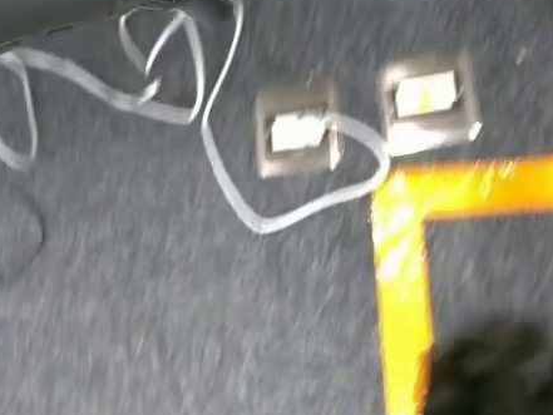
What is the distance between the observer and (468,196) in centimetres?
63.6

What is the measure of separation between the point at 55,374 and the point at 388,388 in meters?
0.48

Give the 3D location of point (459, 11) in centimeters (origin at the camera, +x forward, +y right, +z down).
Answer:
(65.7, 23.1, -24.7)

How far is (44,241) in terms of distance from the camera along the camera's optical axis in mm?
839

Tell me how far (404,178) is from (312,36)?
0.23 metres

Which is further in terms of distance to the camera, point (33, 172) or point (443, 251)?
point (33, 172)

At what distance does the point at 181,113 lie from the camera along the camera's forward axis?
30.54 inches

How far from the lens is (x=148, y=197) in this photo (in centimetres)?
78.2

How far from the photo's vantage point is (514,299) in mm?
611

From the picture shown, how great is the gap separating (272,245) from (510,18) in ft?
1.35

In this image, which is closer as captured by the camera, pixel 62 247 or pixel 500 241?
pixel 500 241

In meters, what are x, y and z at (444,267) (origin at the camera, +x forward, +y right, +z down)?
(0.639, 0.201, 0.071)

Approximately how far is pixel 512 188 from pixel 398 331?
217 mm

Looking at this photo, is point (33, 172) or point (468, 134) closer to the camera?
point (468, 134)

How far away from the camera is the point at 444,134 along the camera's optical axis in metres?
0.65

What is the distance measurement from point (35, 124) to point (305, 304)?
0.51 m

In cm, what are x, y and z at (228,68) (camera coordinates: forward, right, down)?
(75.8, -6.6, -19.7)

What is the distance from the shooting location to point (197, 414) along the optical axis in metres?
0.74

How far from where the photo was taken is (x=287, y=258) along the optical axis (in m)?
0.71

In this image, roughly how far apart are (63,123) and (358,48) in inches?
18.33

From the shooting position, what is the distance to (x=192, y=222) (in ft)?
2.48
